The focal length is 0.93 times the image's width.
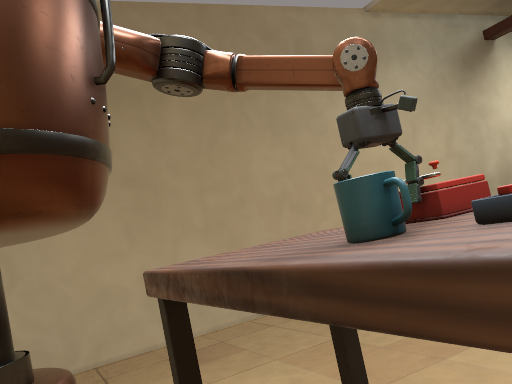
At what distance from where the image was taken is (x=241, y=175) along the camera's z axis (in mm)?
5084

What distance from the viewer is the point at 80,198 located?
46.8 cm

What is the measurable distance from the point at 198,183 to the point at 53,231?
434.7 centimetres

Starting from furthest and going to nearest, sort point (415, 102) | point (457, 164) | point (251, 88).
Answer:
point (457, 164), point (251, 88), point (415, 102)

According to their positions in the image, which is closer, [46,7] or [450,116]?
[46,7]

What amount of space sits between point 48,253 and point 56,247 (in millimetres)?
81

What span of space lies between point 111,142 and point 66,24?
4.272 m

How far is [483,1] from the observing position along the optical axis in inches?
265.04

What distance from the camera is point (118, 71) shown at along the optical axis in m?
0.904

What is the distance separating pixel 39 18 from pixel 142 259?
13.912 ft

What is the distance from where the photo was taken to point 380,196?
25.90 inches

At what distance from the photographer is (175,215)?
4.703m

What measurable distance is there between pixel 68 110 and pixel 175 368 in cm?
91.6

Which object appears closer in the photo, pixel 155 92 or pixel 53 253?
pixel 53 253

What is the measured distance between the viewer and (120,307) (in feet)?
14.254

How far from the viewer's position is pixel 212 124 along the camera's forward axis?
503.2 centimetres

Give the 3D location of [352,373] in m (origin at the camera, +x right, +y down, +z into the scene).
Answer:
(0.284, 0.534, 1.410)

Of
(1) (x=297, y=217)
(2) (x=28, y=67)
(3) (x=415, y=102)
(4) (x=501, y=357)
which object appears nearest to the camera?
(2) (x=28, y=67)

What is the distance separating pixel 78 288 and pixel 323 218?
2.691 metres

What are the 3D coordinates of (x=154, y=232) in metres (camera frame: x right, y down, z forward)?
(-0.971, 0.388, 4.587)

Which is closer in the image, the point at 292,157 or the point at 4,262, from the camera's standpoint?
the point at 4,262

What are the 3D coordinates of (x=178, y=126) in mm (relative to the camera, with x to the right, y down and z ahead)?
(-786, -665, 4863)

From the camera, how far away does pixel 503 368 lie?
2.298 m
